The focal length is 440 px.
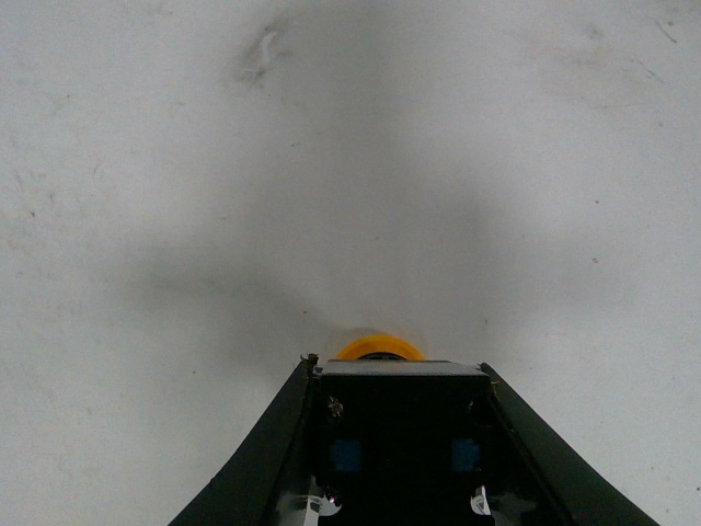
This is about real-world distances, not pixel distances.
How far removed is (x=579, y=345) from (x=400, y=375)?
118 mm

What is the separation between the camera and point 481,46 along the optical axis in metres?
0.181

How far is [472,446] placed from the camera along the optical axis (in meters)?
0.080

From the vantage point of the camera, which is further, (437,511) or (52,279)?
(52,279)

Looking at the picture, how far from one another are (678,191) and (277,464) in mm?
190

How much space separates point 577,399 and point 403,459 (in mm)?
116

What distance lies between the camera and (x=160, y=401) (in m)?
0.163

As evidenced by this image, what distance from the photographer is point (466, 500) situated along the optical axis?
3.10 inches

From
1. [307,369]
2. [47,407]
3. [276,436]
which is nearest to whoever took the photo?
[276,436]

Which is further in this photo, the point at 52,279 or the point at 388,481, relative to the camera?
the point at 52,279

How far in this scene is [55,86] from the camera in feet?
0.581

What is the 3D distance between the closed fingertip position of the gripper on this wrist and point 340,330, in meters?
0.066

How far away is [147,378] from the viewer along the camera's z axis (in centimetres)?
16.4

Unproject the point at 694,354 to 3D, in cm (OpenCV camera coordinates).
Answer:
(13.3, 3.3, 16.7)

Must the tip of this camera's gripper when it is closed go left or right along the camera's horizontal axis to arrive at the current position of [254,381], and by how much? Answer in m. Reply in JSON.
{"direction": "left", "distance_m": 0.045}

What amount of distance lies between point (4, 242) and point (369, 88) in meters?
0.157

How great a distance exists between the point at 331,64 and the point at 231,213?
0.243 ft

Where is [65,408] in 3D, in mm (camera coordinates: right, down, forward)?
(-108, 52, 163)

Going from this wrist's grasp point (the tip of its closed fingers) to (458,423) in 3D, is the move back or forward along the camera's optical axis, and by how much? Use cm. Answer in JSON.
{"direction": "back", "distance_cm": 2.2}

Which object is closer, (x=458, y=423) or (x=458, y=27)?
(x=458, y=423)

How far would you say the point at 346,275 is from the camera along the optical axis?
169mm

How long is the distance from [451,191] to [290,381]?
4.49 inches

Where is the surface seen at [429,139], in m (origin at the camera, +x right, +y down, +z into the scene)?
(0.032, -0.052, 0.176)

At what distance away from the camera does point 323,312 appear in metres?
0.167

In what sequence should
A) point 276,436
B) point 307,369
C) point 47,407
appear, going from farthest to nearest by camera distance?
point 47,407
point 307,369
point 276,436

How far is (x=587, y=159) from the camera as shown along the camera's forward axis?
0.176 metres

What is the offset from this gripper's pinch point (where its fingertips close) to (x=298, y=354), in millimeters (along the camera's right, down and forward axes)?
(-29, 11, 64)
